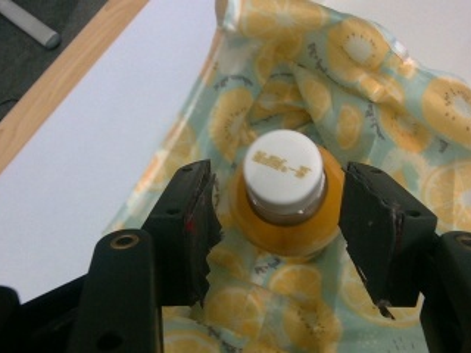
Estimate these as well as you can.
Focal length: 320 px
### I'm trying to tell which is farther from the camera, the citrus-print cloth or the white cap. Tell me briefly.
Farther: the citrus-print cloth

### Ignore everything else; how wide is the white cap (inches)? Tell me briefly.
Somewhere near 1.1 inches.

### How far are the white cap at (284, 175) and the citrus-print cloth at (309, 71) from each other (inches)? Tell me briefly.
Straight line: 5.6 inches.

